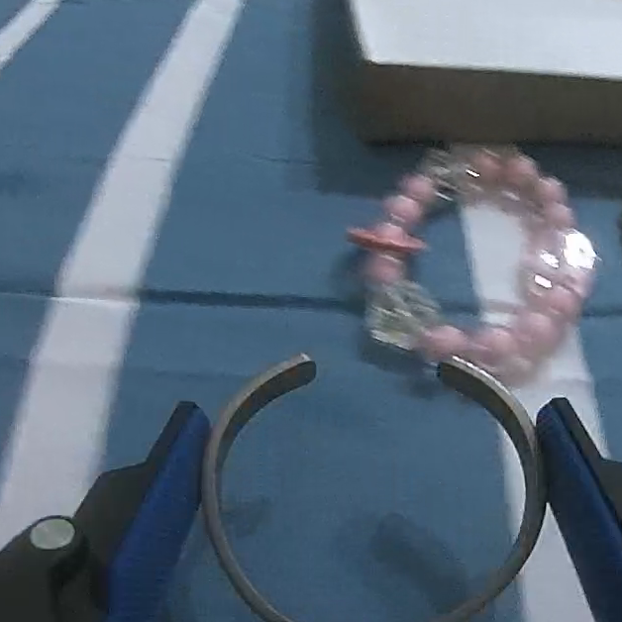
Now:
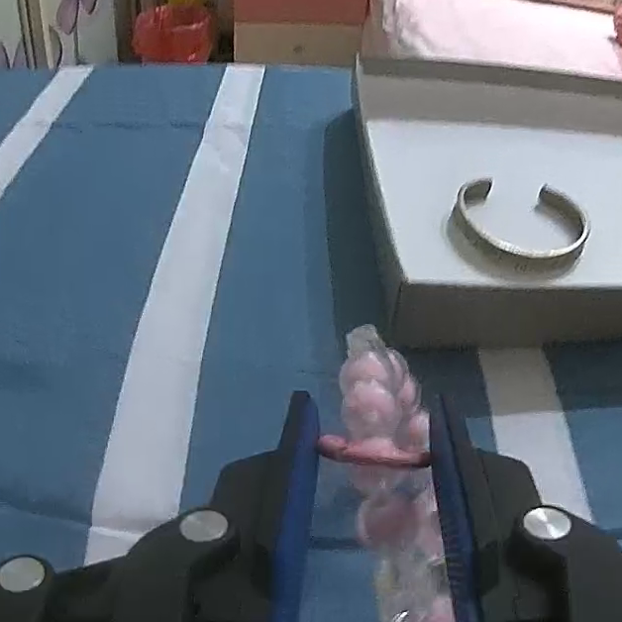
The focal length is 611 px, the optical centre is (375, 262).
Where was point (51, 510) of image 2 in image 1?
[19, 287]
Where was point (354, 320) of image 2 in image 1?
[330, 123]
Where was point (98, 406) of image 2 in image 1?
[78, 200]
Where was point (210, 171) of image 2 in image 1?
[203, 20]
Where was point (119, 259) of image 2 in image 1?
[112, 90]
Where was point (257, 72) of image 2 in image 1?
out of view
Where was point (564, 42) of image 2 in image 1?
out of view
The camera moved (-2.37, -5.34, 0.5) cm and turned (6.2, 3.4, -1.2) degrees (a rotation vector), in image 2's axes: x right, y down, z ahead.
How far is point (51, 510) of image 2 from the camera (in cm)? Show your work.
Same point in image 1: (19, 287)
Lens distortion: too large to triangulate
Depth by eye ≈ 15.9 cm
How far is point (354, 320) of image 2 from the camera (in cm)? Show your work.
Same point in image 1: (330, 123)
Lens distortion: small
With the camera's turn undone = (330, 123) rotated by (-6.2, -3.4, 1.2) degrees = (297, 189)
Shift in y = 189 - 320 = -131 px
Pixels from centre = 189 - 262 = -73 px
Depth = (focal length × move down - pixels from centre × move ahead) / shift = (611 × (-5.34) - (-73) × 0.5) / (-131) = (-3262.74 - (-36.5)) / (-131) = -3226.24 / (-131) = 24.6 cm
